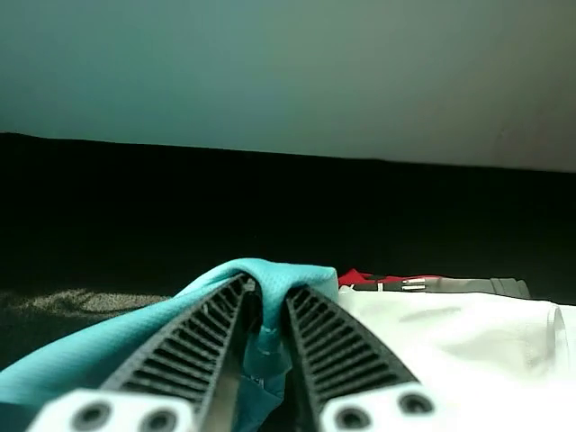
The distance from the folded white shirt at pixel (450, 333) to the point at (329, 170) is 232 millimeters.
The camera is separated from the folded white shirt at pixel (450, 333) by 295 millimeters.
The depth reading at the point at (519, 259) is 408 millimeters.
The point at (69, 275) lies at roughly 395 millimeters from the camera.
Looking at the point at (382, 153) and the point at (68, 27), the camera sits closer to the point at (68, 27).
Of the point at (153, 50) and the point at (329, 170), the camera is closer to the point at (153, 50).
